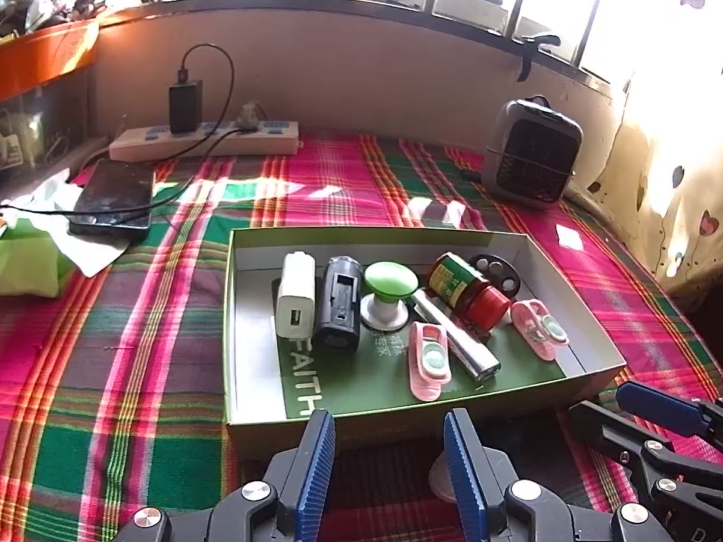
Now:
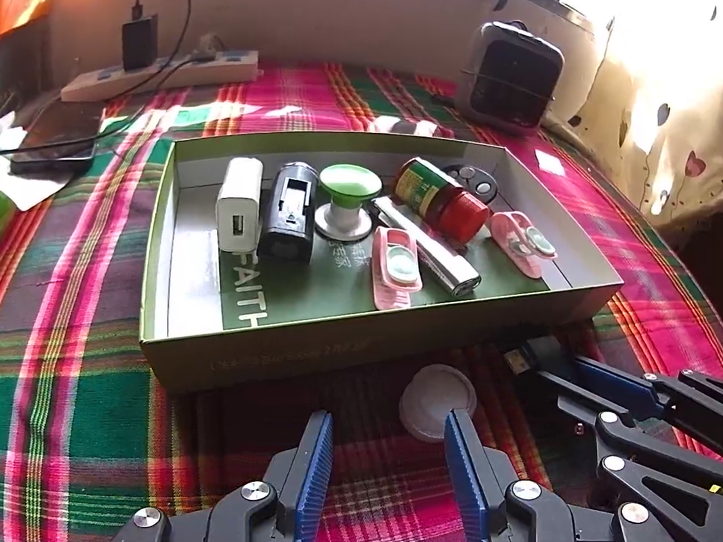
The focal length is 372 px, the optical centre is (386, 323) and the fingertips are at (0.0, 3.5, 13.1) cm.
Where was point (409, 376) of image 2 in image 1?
[438, 452]
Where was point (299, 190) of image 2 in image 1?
[346, 285]
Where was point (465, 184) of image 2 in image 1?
[490, 278]
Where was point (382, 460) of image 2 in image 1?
[414, 518]
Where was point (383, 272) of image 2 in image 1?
[419, 365]
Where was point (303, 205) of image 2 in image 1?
[350, 301]
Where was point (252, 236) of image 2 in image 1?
[307, 327]
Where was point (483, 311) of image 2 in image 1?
[501, 401]
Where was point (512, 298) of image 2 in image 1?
[525, 388]
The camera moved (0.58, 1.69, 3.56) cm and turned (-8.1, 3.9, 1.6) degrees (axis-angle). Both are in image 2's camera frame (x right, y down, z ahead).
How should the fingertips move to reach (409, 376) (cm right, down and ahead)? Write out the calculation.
Match in image 1: (438, 452)
Lens distortion: too large to triangulate
Depth by eye ≈ 16.0 cm
Right of the camera = (x − centre x) × depth / focal length = (409 − 386) × 16.0 / 372 = 1.0 cm
Down from the camera = (y − centre y) × depth / focal length = (376 − 323) × 16.0 / 372 = 2.3 cm
Offset = (right, down, depth) − fingertips = (1.0, 2.3, 16.0) − (0.0, 3.5, 13.1) = (1.0, -1.2, 2.9) cm
If I closed now, would that point be between the fingertips? no
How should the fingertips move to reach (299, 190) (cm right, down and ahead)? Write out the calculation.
Match in image 1: (346, 285)
Lens distortion: too large to triangulate
Depth by eye ≈ 18.7 cm
Right of the camera ≈ -4.7 cm
Down from the camera ≈ -7.2 cm
Offset = (right, down, depth) − fingertips = (-4.7, -7.2, 18.7) − (0.0, 3.5, 13.1) = (-4.7, -10.7, 5.6) cm
If I closed now, would that point be between the fingertips? no
